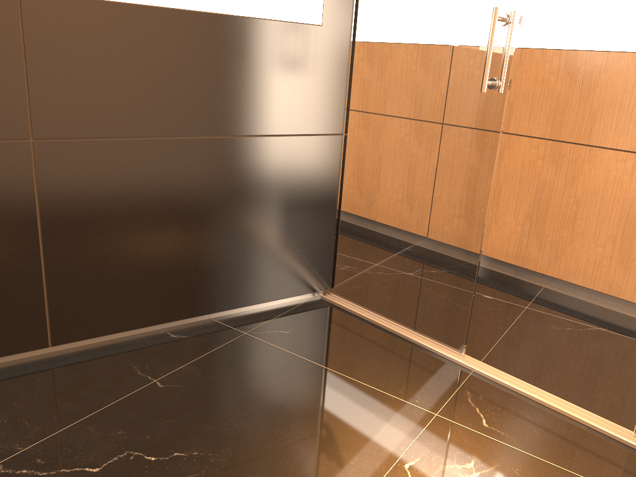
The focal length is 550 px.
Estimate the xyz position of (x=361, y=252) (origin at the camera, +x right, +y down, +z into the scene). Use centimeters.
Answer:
(23, 7, 292)

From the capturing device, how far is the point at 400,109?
259 cm

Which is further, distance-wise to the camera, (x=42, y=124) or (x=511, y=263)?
(x=511, y=263)

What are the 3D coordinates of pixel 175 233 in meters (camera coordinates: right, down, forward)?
(-0.65, -0.02, 2.51)

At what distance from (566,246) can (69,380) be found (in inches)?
111

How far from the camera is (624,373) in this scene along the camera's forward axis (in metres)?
2.58

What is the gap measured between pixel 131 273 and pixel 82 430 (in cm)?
73

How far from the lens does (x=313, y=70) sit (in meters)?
2.67

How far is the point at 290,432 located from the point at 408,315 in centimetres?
100

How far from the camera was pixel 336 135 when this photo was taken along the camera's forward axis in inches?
113

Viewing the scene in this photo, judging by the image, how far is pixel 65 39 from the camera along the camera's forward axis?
204 cm

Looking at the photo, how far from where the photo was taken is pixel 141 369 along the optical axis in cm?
233

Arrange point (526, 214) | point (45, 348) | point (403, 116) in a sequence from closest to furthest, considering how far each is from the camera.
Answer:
point (45, 348) < point (403, 116) < point (526, 214)

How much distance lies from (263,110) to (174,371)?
1.24 m

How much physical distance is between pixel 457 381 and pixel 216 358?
1.07 metres

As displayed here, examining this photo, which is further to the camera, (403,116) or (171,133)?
(403,116)

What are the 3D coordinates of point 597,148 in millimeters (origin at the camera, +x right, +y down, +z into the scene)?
(1591, -515, 3139)

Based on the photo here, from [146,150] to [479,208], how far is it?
1448 millimetres

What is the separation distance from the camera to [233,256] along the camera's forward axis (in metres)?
2.72

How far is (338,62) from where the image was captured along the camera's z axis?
2.73 m

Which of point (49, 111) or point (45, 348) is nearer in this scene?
point (49, 111)

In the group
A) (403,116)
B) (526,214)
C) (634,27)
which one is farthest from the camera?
(526,214)

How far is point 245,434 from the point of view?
1975mm
